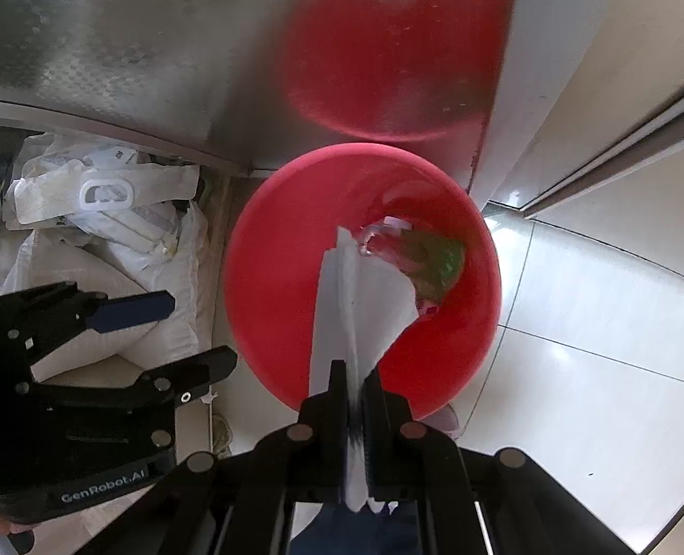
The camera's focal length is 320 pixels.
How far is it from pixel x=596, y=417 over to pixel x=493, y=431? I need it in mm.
Straight line: 208 millimeters.

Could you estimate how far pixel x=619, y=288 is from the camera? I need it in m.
0.373 meters from the camera.

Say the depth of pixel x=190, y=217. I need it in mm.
Somewhere near 393 millimeters.

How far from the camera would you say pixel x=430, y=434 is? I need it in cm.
About 7.3 centimeters from the camera.

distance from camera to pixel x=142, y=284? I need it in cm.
36.6 centimeters, roughly.

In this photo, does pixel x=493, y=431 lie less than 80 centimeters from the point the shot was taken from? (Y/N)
Y

